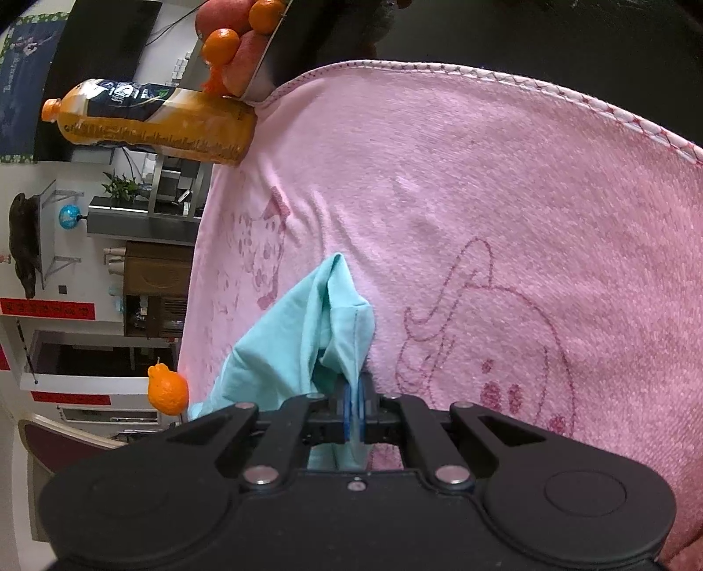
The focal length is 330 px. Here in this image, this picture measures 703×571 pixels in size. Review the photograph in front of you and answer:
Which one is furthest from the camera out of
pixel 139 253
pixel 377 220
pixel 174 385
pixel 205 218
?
pixel 139 253

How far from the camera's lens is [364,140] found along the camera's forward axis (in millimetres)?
172

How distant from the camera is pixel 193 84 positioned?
1602 millimetres

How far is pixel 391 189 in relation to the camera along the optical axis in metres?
0.153

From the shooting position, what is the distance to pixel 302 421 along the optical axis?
0.083 m

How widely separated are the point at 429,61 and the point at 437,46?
0.035ft

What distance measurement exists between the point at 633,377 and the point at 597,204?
0.174 ft

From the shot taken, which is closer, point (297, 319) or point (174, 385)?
point (297, 319)

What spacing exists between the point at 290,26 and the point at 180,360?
0.679m

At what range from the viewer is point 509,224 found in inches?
4.09

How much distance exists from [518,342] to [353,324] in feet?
0.242

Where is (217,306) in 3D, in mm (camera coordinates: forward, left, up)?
(408, 188, -4)

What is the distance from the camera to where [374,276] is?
0.159 meters

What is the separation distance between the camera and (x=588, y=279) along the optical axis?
0.081 meters

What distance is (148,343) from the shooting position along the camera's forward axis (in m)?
3.667

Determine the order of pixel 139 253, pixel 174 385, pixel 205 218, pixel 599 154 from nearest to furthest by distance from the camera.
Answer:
pixel 599 154 < pixel 205 218 < pixel 174 385 < pixel 139 253

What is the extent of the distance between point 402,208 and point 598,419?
119mm

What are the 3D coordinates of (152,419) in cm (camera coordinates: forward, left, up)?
(340.6, 265.6, -149.0)

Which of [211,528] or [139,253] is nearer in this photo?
[211,528]

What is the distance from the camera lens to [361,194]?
171 mm

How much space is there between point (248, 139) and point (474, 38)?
1.018 feet

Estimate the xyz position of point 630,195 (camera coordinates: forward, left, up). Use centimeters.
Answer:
(6.8, -8.1, 3.2)

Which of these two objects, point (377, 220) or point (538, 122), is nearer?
point (538, 122)
